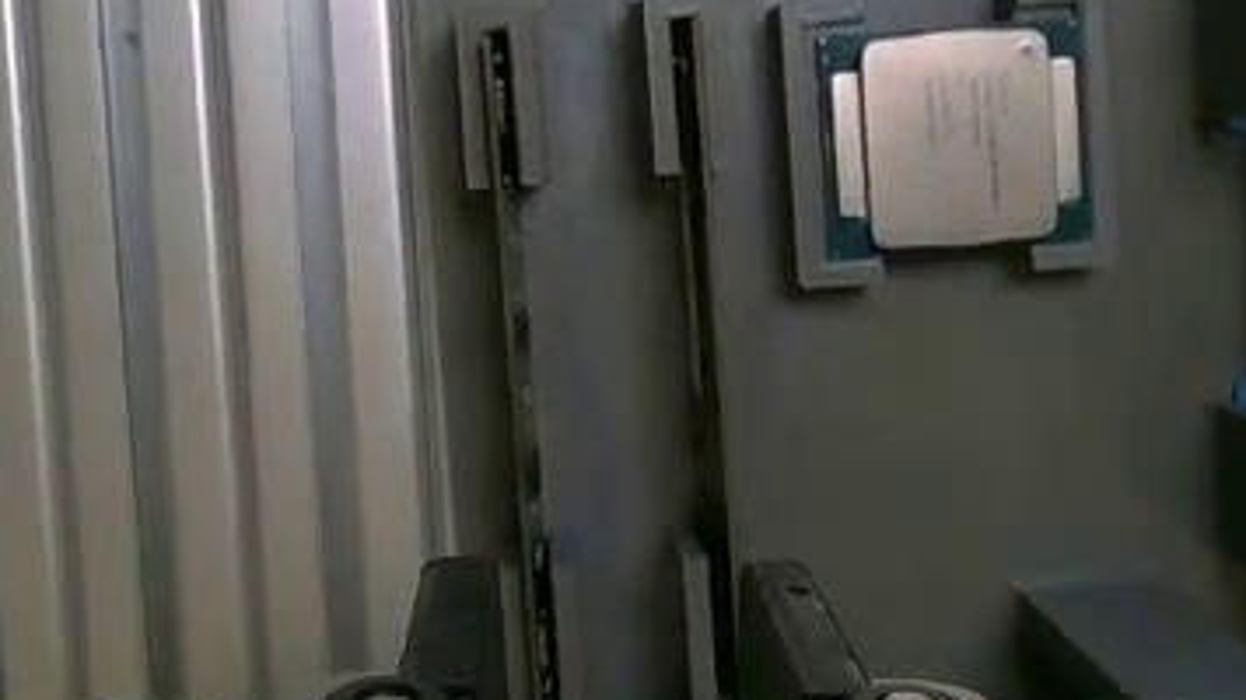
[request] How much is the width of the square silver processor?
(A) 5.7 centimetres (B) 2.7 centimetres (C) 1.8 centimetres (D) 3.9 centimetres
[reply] (D)
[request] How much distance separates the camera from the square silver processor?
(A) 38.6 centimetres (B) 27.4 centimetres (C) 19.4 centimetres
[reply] (B)
